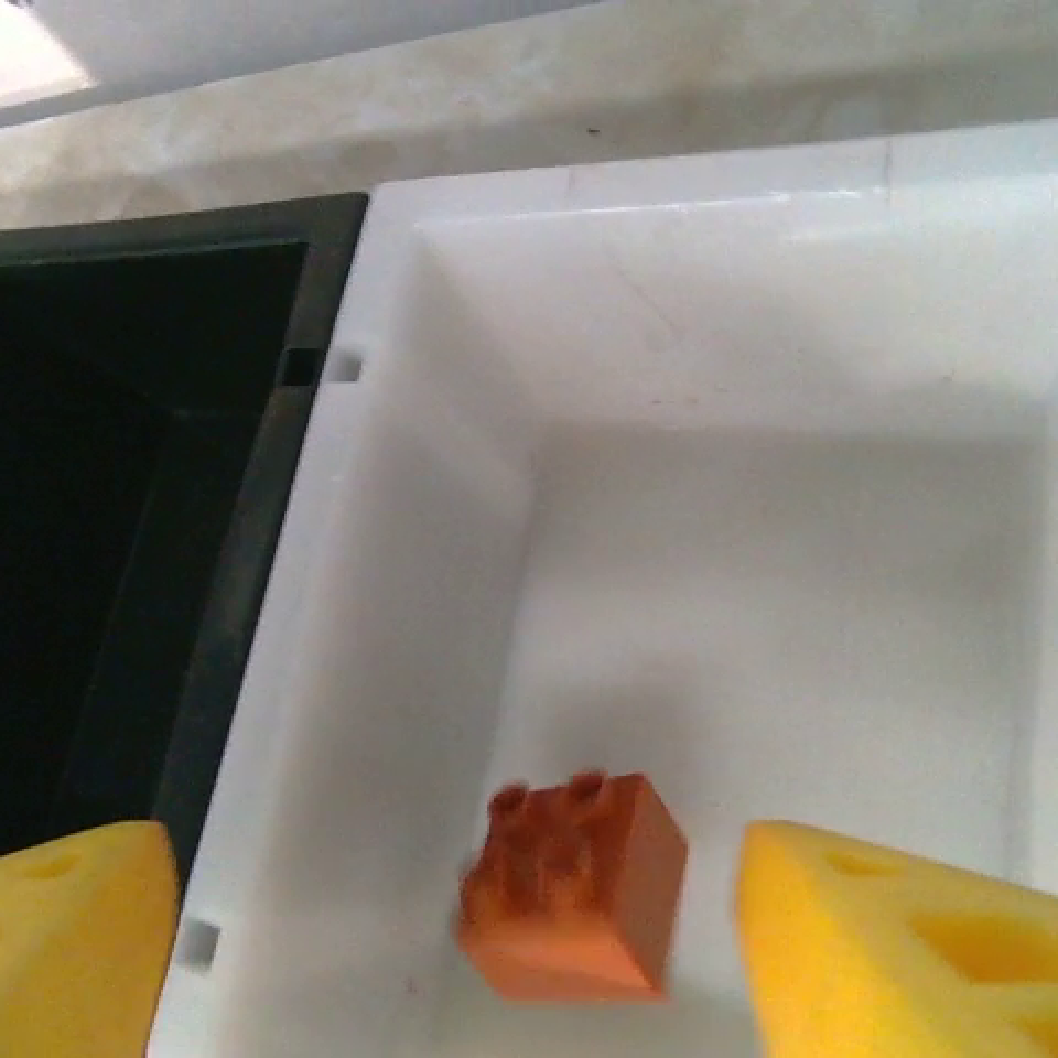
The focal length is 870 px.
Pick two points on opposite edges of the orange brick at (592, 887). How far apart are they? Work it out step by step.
True size ≈ 3.8 cm
Edge pixels: (462, 880), (683, 892)
Size in the image = √((683 - 462)² + (892 - 880)²) = 221 px
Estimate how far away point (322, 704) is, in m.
0.129
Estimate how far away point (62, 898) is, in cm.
7.3
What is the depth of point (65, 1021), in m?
0.071
